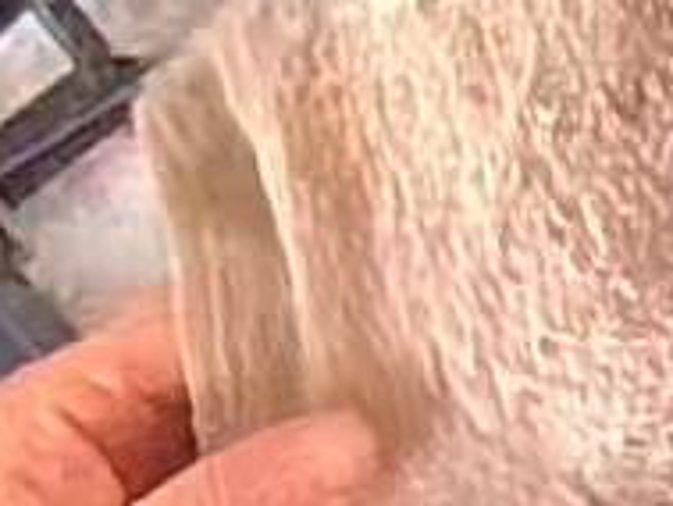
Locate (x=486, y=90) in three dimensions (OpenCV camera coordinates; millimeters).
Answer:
(27, -29, 356)

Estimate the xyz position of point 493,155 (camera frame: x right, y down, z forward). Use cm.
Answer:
(2.8, -1.7, 35.2)

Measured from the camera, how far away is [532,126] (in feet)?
1.145

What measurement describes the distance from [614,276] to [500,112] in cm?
3.5

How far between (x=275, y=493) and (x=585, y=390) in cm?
5.7

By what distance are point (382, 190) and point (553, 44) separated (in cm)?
4.1

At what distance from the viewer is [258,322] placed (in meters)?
0.366

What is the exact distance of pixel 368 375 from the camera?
1.175 ft

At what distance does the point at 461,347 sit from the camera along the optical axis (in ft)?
1.160

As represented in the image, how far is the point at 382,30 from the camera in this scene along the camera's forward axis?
1.225 ft

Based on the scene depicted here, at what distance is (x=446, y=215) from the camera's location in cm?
35.8

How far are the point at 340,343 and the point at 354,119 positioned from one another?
4.3cm

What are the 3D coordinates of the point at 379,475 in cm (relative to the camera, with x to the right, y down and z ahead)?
(0.8, 3.9, 35.1)

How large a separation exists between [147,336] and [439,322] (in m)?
0.057

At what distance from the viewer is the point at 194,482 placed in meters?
0.346

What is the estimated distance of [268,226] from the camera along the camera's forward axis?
370 mm

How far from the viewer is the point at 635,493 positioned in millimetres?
368

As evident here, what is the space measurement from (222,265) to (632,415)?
0.263 ft
